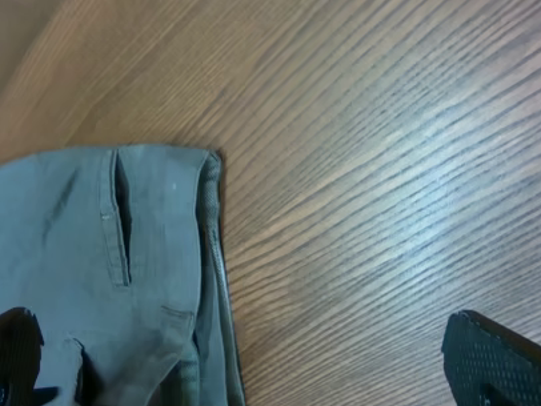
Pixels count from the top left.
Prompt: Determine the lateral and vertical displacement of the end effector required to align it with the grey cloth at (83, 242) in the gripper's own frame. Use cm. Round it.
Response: You'd move 17 centimeters left and 19 centimeters down.

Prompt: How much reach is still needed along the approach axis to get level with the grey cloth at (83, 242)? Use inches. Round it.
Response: 12 inches more.

